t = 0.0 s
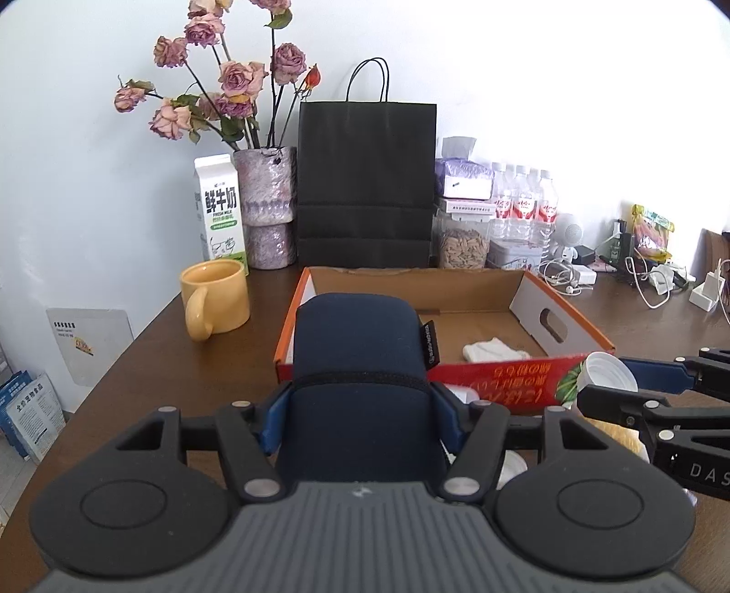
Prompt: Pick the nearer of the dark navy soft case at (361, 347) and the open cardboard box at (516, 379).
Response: dark navy soft case

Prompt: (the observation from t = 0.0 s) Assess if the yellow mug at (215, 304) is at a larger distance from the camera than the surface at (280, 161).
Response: nope

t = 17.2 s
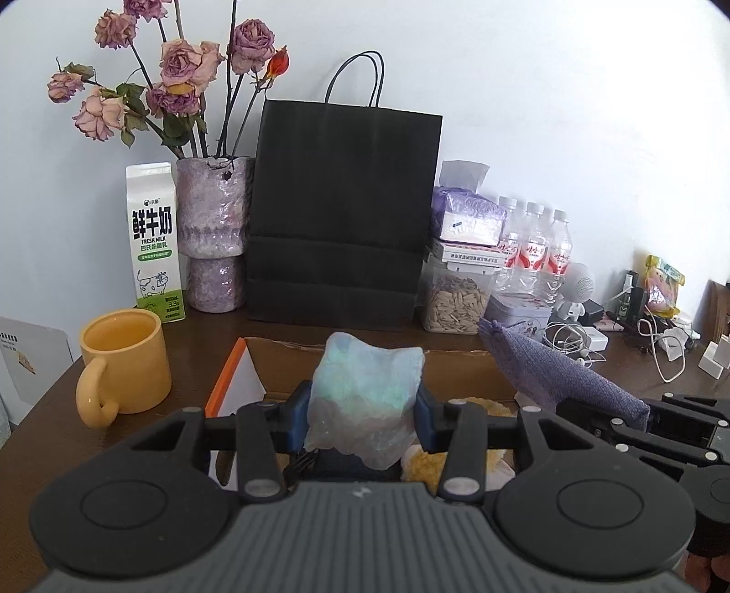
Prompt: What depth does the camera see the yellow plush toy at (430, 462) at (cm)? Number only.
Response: 21.2

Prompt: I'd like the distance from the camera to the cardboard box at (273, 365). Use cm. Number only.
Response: 32.2

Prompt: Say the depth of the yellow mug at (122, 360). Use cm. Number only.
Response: 24.9

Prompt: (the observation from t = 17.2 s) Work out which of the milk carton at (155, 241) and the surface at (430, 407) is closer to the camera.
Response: surface at (430, 407)

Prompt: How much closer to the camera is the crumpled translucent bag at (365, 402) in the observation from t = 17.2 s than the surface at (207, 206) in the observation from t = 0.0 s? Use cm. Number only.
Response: 40.3

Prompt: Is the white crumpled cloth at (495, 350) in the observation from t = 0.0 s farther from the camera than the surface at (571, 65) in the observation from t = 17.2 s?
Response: nope

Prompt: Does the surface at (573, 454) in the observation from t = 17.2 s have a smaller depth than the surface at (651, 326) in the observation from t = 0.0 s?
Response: yep

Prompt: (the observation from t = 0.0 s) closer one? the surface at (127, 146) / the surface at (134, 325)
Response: surface at (127, 146)

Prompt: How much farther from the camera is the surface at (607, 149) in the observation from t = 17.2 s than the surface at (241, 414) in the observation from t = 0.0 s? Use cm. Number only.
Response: 42.8

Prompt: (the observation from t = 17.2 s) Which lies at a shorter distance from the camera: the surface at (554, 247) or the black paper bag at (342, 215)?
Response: black paper bag at (342, 215)

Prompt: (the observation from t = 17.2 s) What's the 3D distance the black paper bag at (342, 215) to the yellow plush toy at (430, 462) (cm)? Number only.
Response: 34.4

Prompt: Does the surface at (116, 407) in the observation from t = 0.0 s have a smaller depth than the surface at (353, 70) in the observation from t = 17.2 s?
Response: yep

